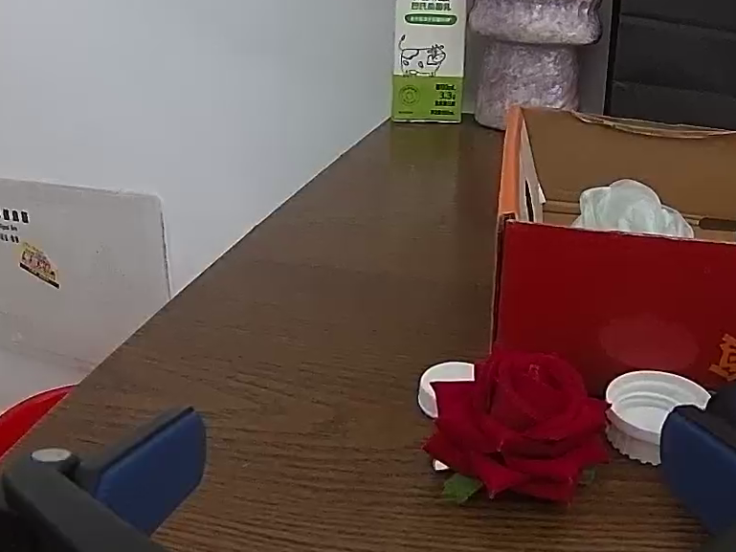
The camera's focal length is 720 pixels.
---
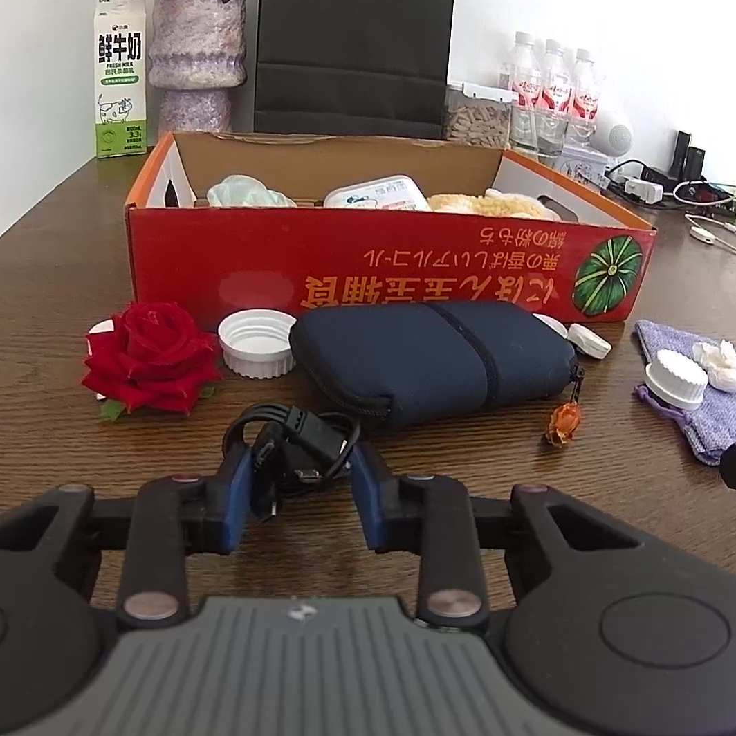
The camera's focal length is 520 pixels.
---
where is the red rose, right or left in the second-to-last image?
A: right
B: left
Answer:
A
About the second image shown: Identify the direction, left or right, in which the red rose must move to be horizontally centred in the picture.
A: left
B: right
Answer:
B
